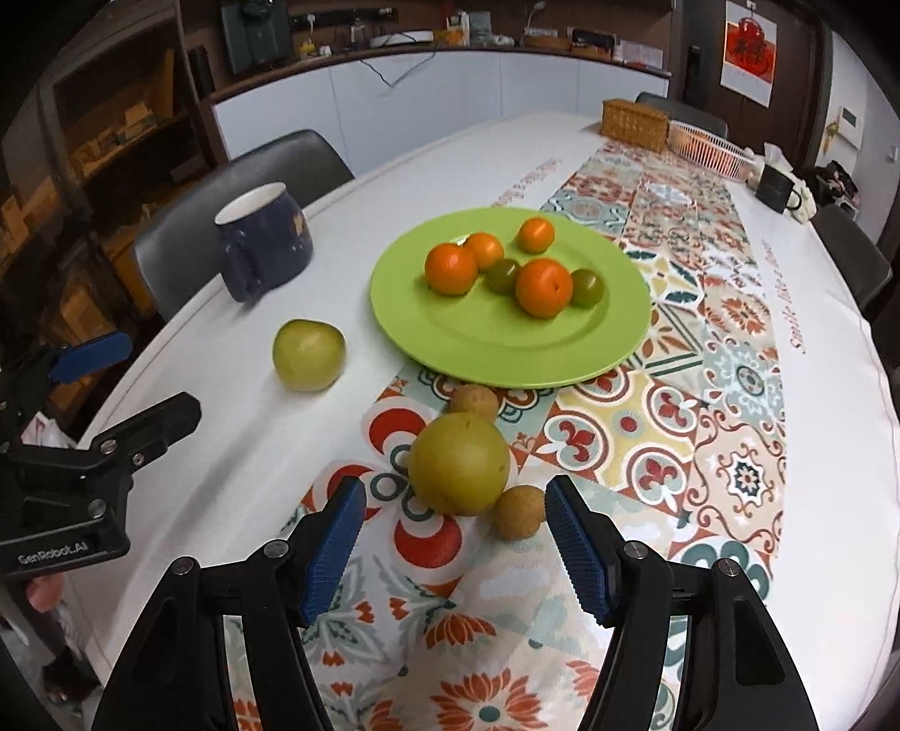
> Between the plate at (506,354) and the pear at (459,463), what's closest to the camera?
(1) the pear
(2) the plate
(1)
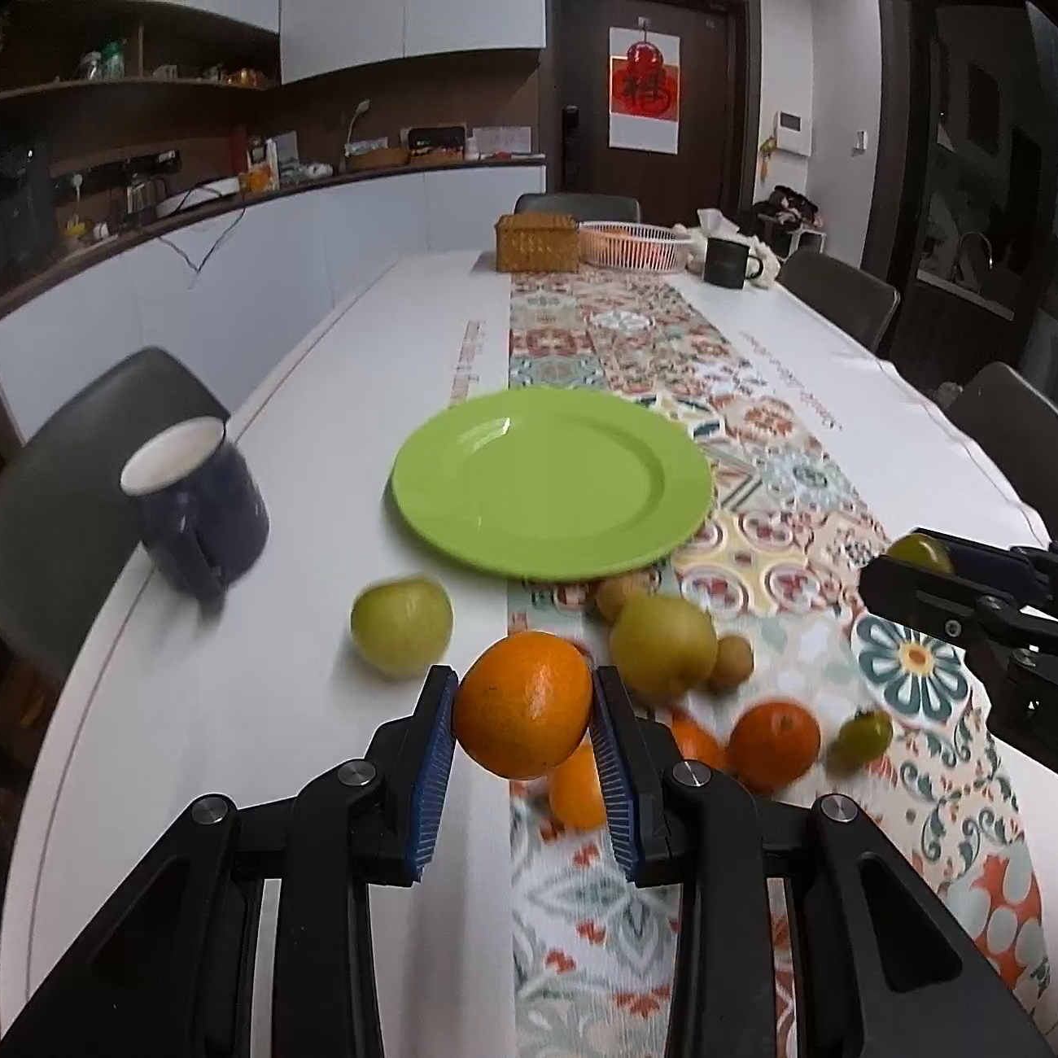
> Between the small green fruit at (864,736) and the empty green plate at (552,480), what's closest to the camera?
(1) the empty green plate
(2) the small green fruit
(2)
